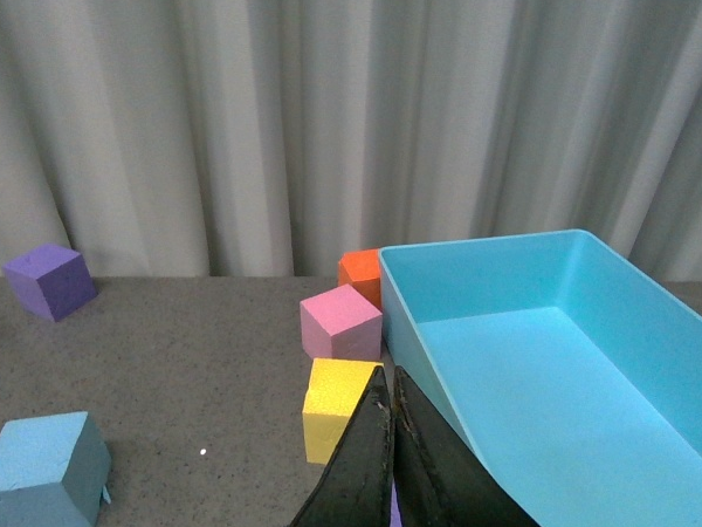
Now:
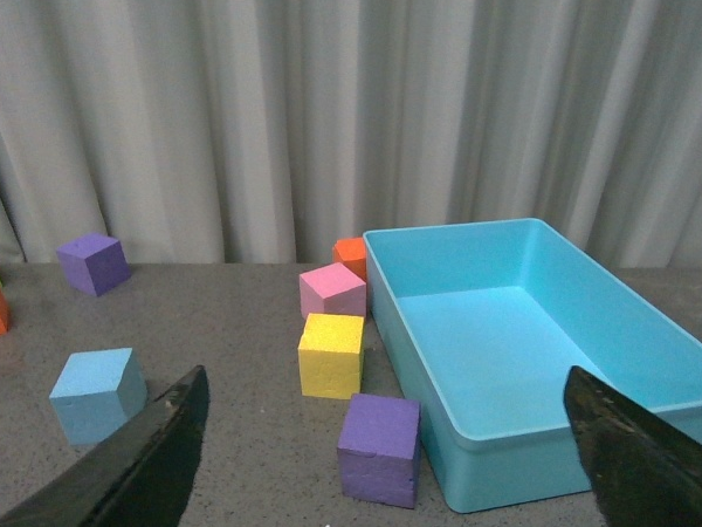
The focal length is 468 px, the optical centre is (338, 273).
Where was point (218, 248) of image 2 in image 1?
[201, 259]
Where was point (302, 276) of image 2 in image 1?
[303, 304]
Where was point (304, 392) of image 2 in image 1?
[310, 458]
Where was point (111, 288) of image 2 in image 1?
[73, 311]
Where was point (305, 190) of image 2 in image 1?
[304, 191]
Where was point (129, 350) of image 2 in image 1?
[84, 415]
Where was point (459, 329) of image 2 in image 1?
[492, 366]
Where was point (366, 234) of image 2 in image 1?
[382, 251]
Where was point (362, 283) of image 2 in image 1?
[377, 314]
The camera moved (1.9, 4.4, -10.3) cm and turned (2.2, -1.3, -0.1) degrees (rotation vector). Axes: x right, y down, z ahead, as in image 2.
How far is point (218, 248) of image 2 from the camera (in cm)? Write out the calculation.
Same point in image 1: (201, 259)
Lens distortion: small
Without the rotation = (201, 259) rotated by (-2.2, 1.3, 0.1) degrees = (213, 277)
Disparity in y = 277 - 248 = 29 px
Pixels from centre = 277 - 273 = 4 px
Depth = (focal length * move down - pixels from centre * move ahead) / disparity = (468 * 4.4 - 4 * (-10.3)) / 29 = (2059.2 - (-41.2)) / 29 = 2100.4 / 29 = 72.4 cm
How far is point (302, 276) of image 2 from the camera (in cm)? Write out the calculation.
Same point in image 1: (303, 304)
Lens distortion: small
Without the rotation = (303, 304) rotated by (-2.2, 1.3, 0.1) degrees = (313, 322)
Disparity in y = 322 - 276 = 46 px
Pixels from centre = 322 - 273 = 49 px
Depth = (focal length * move down - pixels from centre * move ahead) / disparity = (468 * 4.4 - 49 * (-10.3)) / 46 = (2059.2 - (-504.7)) / 46 = 2563.9 / 46 = 55.7 cm
